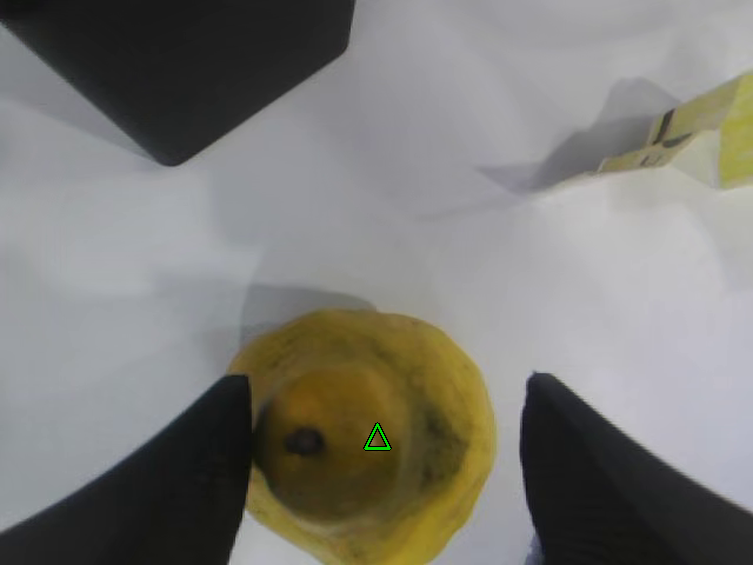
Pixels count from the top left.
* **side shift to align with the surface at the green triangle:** 0.2 centimetres left
